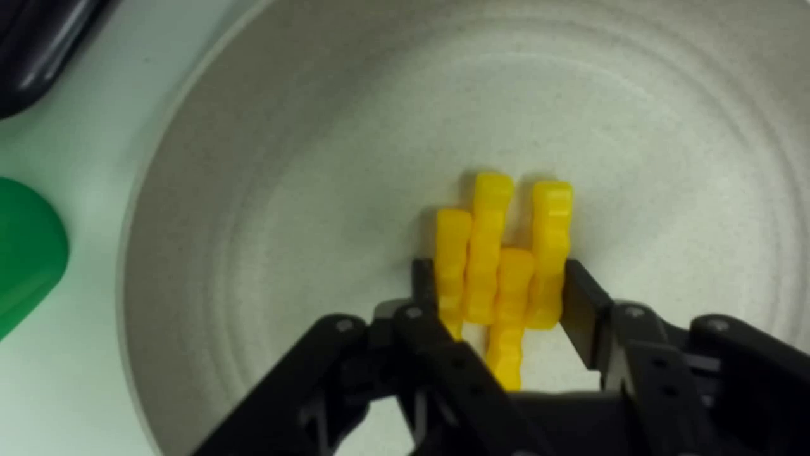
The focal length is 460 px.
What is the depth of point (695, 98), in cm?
16.0
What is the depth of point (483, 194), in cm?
15.8
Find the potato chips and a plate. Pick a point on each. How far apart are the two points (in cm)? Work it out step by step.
Potato chips: pixel (487, 253), depth ~ 16.1 cm
Plate: pixel (355, 146), depth ~ 16.0 cm
Gap across the image ~ 5.9 cm
Depth gap = 16.1 - 16.0 = 0.1 cm
Total distance = sqrt(gap across the image**2 + depth gap**2) = sqrt(5.9**2 + 0.1**2) = 5.9 cm
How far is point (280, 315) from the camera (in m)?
0.175
